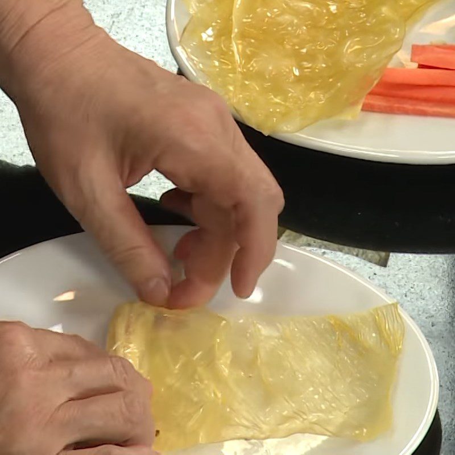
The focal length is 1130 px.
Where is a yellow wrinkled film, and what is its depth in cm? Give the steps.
Position in the image: (262, 373)
Endpoints: (110, 350), (394, 377)
Apparent size = √((394 - 110)² + (377 - 350)²) = 285 px
Actual size ≈ 13.0 cm
Depth = focal length · actual size / apparent size = 1130 · 13.0 / 285 = 51.5 cm
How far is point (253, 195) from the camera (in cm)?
50.3
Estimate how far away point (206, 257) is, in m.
0.519
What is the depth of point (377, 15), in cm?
60.6
